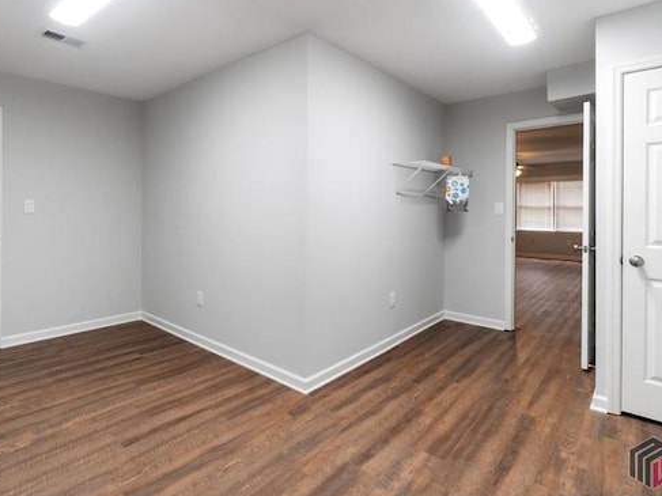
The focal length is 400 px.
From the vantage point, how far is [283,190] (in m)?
2.81

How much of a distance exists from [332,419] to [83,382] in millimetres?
1797

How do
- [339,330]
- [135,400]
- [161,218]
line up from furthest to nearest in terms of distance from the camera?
[161,218] → [339,330] → [135,400]

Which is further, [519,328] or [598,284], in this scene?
[519,328]

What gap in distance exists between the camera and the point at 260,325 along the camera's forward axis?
3055 millimetres

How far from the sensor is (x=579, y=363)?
3.40m

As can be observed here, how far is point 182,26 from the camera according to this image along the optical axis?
8.31 ft

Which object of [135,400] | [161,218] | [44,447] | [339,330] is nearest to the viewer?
[44,447]

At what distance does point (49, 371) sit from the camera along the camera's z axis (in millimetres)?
2957

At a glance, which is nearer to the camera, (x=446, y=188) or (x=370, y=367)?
(x=370, y=367)

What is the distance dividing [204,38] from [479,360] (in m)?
3.25

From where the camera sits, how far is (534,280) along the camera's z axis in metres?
7.66

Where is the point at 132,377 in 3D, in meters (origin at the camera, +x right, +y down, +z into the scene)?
(-1.46, 0.94, 2.91)

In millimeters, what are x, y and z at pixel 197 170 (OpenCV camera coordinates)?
(-1204, -698, 3537)

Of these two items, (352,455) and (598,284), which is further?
(598,284)

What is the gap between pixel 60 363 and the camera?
312 centimetres

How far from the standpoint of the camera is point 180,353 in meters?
3.39

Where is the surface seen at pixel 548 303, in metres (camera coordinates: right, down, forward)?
(2.90, 0.74, 5.66)

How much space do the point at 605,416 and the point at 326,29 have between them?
116 inches

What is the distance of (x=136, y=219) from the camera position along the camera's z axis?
4.30m

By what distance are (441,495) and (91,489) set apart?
59.2 inches

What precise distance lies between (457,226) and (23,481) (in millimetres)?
4144

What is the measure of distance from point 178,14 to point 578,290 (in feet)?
22.5
